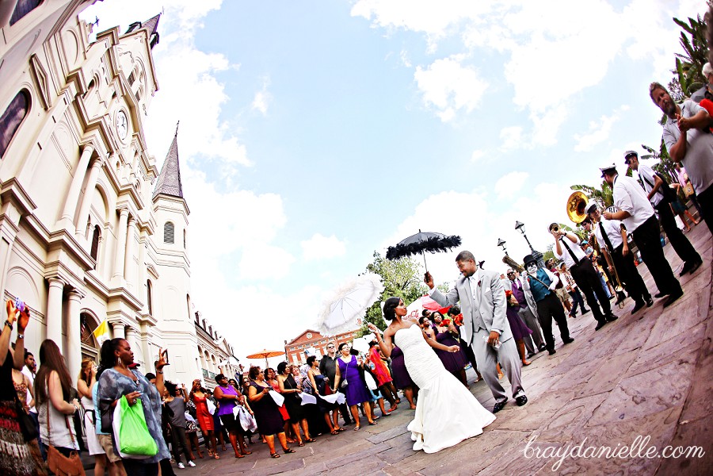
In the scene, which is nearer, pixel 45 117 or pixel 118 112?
pixel 45 117

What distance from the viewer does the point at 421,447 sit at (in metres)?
3.85

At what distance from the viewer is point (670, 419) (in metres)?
1.70

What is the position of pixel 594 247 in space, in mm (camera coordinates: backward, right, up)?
(-7988, 5316, -221)

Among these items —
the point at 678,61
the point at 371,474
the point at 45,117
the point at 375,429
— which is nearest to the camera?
the point at 371,474

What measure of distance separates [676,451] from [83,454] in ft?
45.8

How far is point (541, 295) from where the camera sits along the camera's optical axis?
712 centimetres

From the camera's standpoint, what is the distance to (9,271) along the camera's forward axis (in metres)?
10.2

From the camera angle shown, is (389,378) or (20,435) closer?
(20,435)

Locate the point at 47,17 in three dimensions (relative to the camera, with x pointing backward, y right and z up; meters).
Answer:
(-10.12, -8.73, 6.22)

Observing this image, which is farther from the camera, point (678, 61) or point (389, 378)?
point (678, 61)

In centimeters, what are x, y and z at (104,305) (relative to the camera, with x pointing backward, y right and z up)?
(-1609, -1132, -305)

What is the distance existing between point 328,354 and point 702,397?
27.1 ft

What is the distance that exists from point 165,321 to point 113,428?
25594 millimetres

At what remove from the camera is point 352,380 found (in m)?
7.50

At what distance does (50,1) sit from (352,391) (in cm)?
1310

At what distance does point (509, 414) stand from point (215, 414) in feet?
27.5

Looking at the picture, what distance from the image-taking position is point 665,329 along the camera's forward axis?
10.3 ft

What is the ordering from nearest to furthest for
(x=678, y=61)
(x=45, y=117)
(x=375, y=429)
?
(x=375, y=429)
(x=45, y=117)
(x=678, y=61)

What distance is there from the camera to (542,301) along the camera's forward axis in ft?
23.2

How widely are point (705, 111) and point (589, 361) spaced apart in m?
2.79

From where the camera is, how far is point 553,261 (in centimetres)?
1017

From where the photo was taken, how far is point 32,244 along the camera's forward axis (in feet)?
37.6
